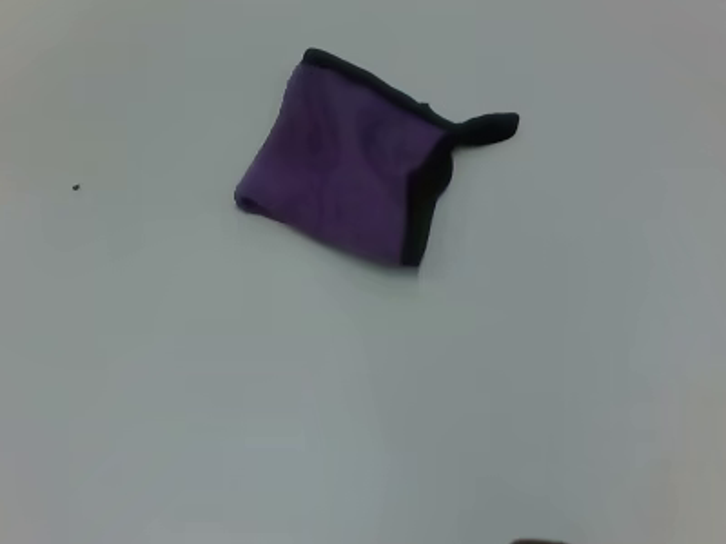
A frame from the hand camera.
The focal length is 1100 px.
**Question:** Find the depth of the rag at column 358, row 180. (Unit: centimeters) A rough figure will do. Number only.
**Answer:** 60

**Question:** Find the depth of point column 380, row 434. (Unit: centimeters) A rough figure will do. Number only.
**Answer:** 53

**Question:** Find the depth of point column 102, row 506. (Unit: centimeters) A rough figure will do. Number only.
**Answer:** 50

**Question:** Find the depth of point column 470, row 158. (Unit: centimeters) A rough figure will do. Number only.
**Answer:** 62

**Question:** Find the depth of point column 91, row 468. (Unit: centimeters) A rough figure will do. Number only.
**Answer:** 51

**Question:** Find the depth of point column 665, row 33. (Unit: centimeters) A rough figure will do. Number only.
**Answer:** 68

